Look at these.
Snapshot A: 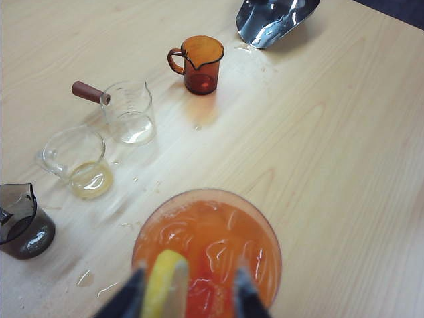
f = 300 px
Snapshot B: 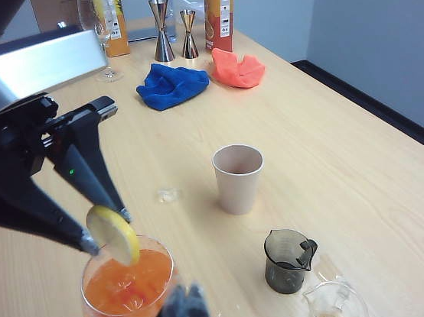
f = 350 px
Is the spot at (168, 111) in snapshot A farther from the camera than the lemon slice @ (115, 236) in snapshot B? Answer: yes
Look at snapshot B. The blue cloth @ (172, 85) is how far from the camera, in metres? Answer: 0.846 m
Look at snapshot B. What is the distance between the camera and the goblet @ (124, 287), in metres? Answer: 0.262 m
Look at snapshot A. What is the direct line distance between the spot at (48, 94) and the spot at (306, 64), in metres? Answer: 0.398 m
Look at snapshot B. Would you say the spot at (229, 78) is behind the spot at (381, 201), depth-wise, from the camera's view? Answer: yes
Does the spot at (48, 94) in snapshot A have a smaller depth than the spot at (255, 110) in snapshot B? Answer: yes
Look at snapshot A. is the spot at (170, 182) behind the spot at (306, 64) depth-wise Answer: no
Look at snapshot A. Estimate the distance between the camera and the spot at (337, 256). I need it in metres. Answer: 0.335 m
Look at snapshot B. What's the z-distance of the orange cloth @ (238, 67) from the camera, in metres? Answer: 0.930 m
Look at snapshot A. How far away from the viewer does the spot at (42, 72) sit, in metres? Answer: 0.453 m
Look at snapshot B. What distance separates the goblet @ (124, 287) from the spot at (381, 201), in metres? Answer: 0.455 m
